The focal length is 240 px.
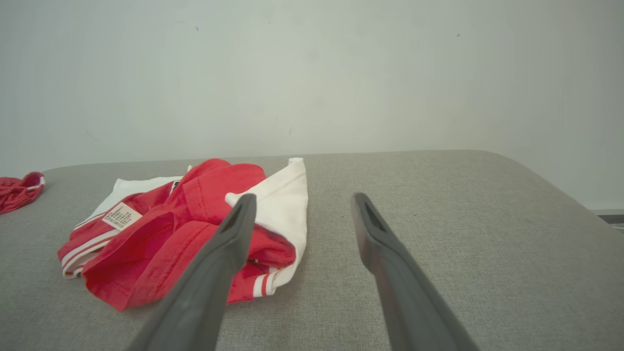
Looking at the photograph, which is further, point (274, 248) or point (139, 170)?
point (139, 170)

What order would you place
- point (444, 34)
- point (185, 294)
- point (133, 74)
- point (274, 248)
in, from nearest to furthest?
point (185, 294) → point (274, 248) → point (444, 34) → point (133, 74)

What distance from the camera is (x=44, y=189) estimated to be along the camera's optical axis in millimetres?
404

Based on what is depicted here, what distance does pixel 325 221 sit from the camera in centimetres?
28.3

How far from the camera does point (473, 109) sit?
1.832ft

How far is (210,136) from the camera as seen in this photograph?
2.074 feet

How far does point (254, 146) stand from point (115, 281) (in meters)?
0.47

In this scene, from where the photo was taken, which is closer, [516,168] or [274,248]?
[274,248]

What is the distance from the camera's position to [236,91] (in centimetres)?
57.4

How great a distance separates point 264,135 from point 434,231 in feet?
1.55

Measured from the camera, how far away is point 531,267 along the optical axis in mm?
220

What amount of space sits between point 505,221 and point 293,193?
0.25 meters

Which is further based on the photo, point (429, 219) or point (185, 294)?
point (429, 219)

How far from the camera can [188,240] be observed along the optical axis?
0.636 feet

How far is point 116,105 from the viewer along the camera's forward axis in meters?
0.61

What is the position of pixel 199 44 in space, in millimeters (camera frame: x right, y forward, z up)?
(-249, 528, 295)

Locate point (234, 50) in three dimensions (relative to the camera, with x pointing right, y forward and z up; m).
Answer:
(-0.171, 0.530, 0.280)

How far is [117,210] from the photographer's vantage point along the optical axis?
244 mm

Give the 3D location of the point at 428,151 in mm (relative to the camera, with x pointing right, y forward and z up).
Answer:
(236, 478, 47)

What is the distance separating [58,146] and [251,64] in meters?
0.65

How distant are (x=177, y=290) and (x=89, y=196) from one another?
1.430ft

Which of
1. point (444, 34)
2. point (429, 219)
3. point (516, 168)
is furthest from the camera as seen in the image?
point (444, 34)

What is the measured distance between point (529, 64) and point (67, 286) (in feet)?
2.80
